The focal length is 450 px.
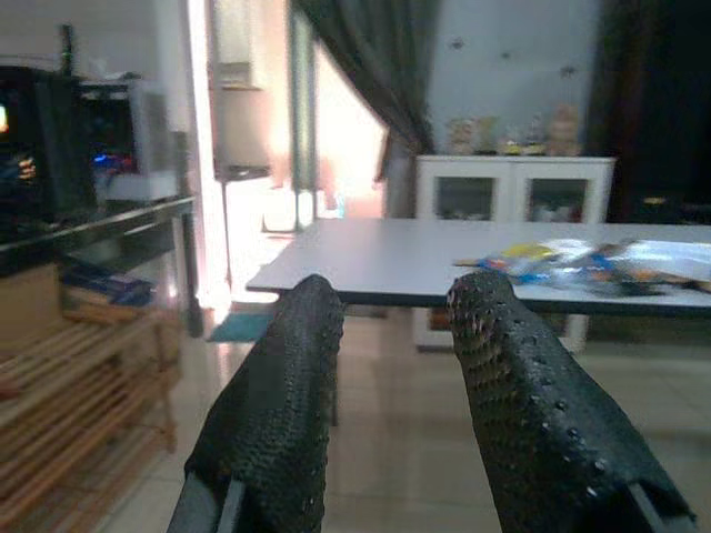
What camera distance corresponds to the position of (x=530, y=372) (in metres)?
0.07

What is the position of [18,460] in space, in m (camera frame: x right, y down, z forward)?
(-0.691, 0.395, 0.919)

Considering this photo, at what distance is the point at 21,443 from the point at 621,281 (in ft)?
3.90

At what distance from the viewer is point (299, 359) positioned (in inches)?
2.70

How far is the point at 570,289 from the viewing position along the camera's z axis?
69.2 cm

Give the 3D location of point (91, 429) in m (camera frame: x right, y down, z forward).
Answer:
(-0.641, 0.392, 1.084)

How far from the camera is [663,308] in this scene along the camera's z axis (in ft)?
2.04

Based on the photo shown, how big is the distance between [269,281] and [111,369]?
2.499ft

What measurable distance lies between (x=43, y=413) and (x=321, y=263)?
71.0cm

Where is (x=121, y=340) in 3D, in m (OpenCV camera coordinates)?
(-0.567, 0.177, 1.082)

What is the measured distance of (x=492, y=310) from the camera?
0.08 metres

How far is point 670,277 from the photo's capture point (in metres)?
0.69

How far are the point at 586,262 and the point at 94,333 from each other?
109.9 centimetres

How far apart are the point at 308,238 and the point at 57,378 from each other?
0.59 meters

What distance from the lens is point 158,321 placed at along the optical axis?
3.905 ft

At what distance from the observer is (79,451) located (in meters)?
1.00

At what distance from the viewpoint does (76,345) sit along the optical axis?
1072 millimetres
